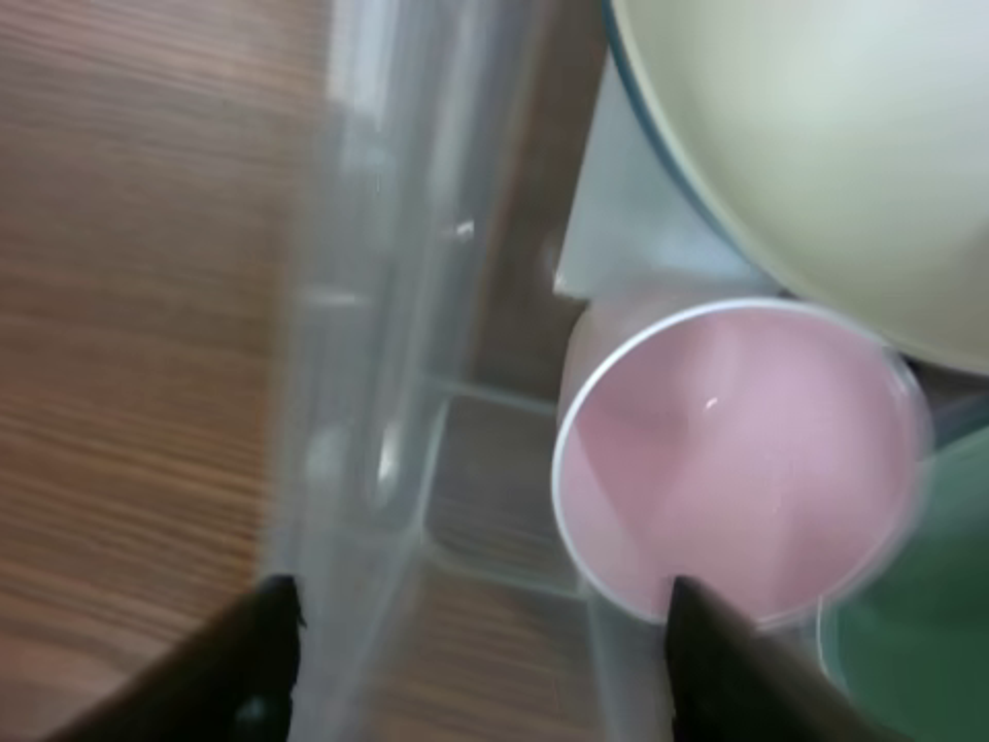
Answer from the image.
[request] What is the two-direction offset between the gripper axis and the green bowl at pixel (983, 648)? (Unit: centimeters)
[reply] Right by 17.2 centimeters and down by 11.4 centimeters.
